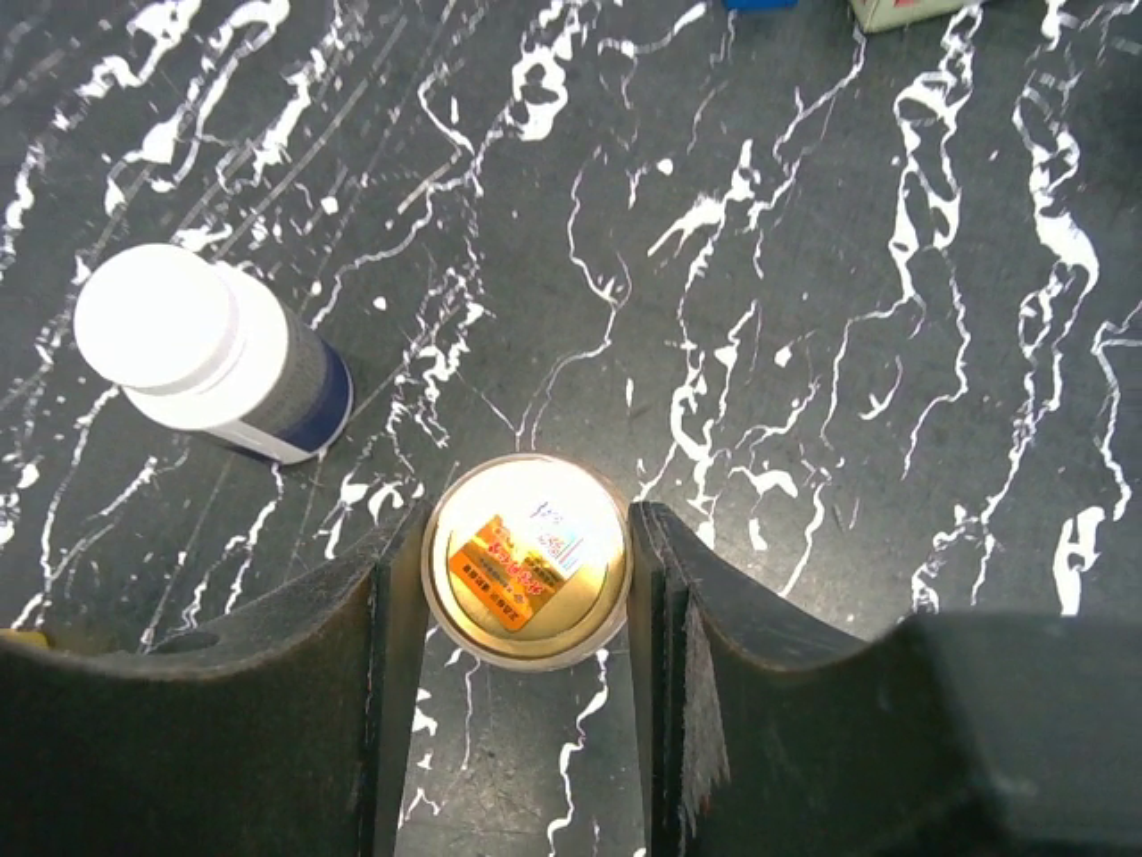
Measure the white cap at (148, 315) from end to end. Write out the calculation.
Physical size ≈ 4.1 cm
Edge pixels: (80, 293), (233, 344)
Size in the image = √((233 - 80)² + (344 - 293)²) = 161 px
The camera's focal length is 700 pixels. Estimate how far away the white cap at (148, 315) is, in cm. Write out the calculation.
Distance = focal length · physical size / size in the image = 700 · 4.1 / 161 = 17.8 cm
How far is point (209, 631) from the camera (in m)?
0.078
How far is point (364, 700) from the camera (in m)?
0.093
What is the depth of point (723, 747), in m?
0.072
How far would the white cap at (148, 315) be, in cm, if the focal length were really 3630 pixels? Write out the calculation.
Distance = focal length · physical size / size in the image = 3630 · 4.1 / 161 = 92.4 cm
